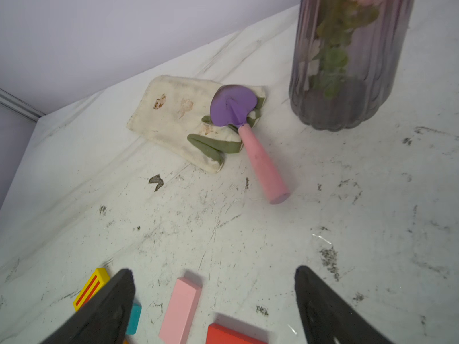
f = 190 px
Decreasing the gripper's distance from the pink block seen at (185, 296) requires a lateral move to the left.
Gripper direction (vertical, image) to get closer to the pink block seen at (185, 296): down.
Horizontal side of the fingertips where the thick pink handle appears: right
In camera directions, the pink block seen at (185, 296) must be moved to the red block seen at (218, 332) by 3.7 cm to the right, 1.6 cm down and 2.9 cm back.
In image terms, the vertical direction the thick pink handle must move to reach the pink block seen at (185, 296) is down.
